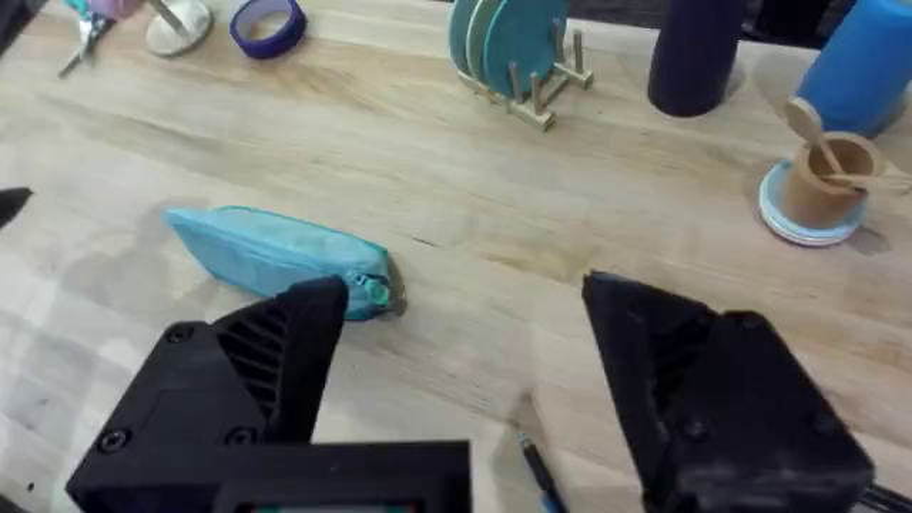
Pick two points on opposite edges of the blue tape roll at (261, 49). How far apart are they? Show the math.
Physical size ≈ 10.1 cm
Edge pixels: (230, 29), (305, 29)
Size in the image = 305 - 230 = 75 px
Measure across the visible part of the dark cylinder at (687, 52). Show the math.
Physical size ≈ 6.9 cm
Edge pixels: (656, 45), (732, 63)
Size in the image = sqrt((732 - 656)^2 + (63 - 45)^2) = 78 px
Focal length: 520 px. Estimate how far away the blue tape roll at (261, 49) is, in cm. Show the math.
Distance from the camera = focal length * physical size / size in the image = 520 * 10.1 / 75 = 70.0 cm
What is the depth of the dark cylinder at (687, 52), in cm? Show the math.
Distance from the camera = focal length * physical size / size in the image = 520 * 6.9 / 78 = 46.0 cm
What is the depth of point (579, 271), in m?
0.481
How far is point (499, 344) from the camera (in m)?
0.470
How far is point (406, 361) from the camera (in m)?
0.482
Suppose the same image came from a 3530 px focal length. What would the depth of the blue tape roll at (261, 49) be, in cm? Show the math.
Distance from the camera = focal length * physical size / size in the image = 3530 * 10.1 / 75 = 475.4 cm
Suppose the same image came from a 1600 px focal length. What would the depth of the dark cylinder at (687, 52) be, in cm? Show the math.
Distance from the camera = focal length * physical size / size in the image = 1600 * 6.9 / 78 = 141.5 cm
